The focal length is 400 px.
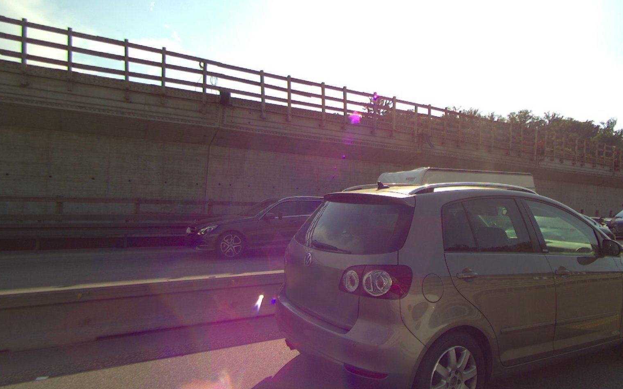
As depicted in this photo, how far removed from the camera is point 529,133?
24.3 meters

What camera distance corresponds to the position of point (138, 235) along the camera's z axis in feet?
39.9

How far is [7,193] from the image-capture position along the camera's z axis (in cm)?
1153

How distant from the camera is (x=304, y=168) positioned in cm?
1782

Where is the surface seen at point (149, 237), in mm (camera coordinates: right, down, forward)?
(-4899, 1262, 12299)

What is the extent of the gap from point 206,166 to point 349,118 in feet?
21.2

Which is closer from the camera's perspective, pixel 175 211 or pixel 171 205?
pixel 175 211

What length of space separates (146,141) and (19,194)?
420cm

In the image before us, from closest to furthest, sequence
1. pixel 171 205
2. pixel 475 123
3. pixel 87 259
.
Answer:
1. pixel 87 259
2. pixel 171 205
3. pixel 475 123

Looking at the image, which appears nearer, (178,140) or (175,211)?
(175,211)

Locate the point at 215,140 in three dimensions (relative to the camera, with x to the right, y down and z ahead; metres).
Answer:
(-3.69, -2.03, 15.61)

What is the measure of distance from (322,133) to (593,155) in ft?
75.8

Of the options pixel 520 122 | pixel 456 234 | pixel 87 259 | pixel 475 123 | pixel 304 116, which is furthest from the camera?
pixel 520 122

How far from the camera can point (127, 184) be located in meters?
14.3

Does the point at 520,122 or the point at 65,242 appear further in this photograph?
the point at 520,122

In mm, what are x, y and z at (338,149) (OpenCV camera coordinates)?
(1209, -1977, 18232)

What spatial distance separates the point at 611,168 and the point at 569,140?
22.1 feet

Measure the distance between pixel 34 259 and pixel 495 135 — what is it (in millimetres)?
22093

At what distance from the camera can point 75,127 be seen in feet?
44.0

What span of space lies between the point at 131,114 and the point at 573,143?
27.2 meters

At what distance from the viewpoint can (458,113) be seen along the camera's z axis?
21.0m

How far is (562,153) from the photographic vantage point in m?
26.5

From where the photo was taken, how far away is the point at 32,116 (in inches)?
497
